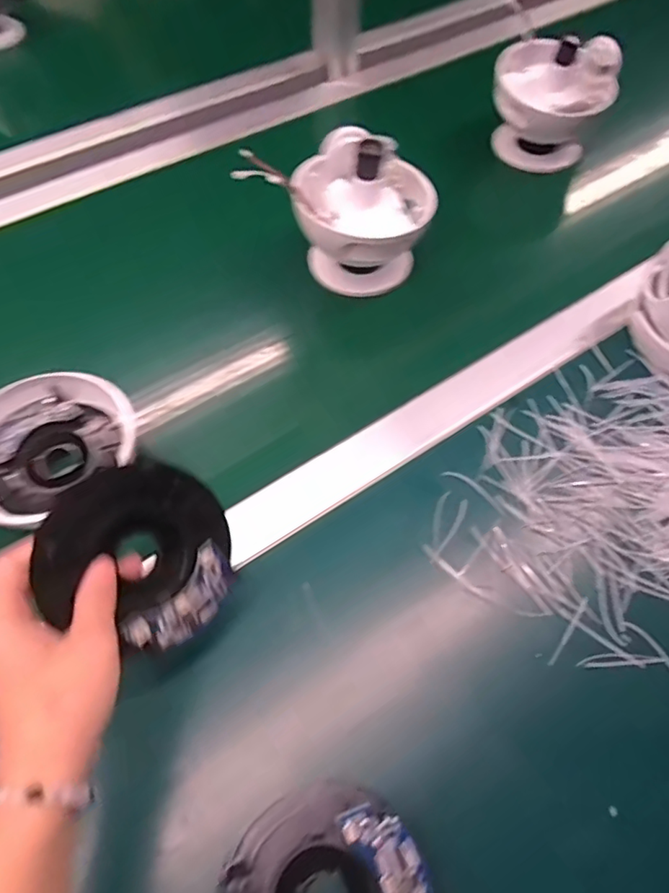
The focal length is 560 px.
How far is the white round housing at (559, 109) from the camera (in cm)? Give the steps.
Endpoints: (551, 37), (551, 173)
Real size ≈ 14.3 cm
Apparent size = 173 - 37 = 136 px
Distance from the camera = focal length × real size / apparent size = 560 × 14.3 / 136 = 58.9 cm
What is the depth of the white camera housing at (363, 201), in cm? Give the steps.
Endpoints: (358, 126), (358, 297)
Real size ≈ 15.2 cm
Apparent size = 297 - 126 = 171 px
Distance from the camera = focal length × real size / apparent size = 560 × 15.2 / 171 = 49.8 cm
